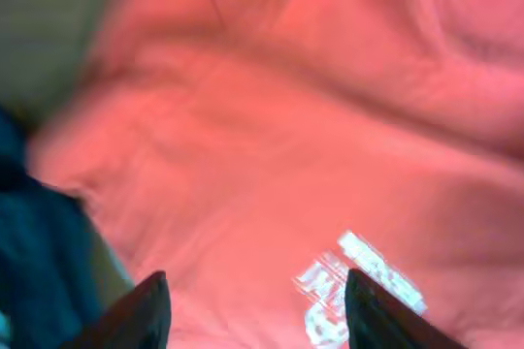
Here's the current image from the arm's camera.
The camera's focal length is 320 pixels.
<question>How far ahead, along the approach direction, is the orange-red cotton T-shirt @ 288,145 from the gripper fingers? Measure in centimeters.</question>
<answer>About 16.4 cm along the axis.</answer>
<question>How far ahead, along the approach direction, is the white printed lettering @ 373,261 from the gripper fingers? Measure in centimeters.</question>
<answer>About 14.4 cm along the axis.</answer>
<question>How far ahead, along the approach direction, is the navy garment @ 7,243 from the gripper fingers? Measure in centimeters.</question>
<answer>About 10.2 cm along the axis.</answer>
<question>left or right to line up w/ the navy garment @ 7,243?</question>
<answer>Left, as far as I can tell.</answer>
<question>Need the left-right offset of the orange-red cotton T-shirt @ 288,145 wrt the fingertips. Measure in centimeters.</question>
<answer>I'd say 2.3 cm to the right.</answer>
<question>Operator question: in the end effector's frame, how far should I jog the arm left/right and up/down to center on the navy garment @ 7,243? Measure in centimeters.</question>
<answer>To line the gripper up with the navy garment @ 7,243 in its own frame, it should move 17.5 cm to the left and 6.6 cm down.</answer>
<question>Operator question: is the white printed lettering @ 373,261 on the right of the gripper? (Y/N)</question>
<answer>Y</answer>
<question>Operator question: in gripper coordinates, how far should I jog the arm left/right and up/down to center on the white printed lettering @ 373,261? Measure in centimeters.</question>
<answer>The gripper should go 10.0 cm to the right and 11.7 cm down.</answer>
